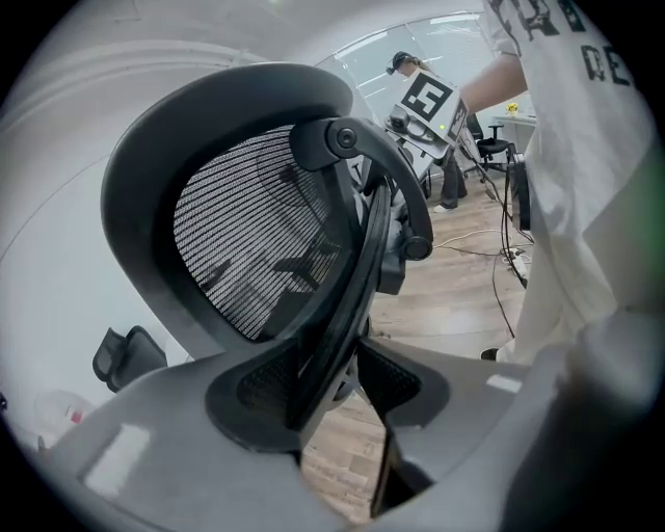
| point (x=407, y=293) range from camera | 41.9 inches |
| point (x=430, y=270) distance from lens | 42.8 inches |
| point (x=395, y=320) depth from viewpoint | 38.4 inches |
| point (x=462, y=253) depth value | 40.3 inches |
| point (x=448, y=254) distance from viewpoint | 43.0 inches |
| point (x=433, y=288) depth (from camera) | 38.5 inches |
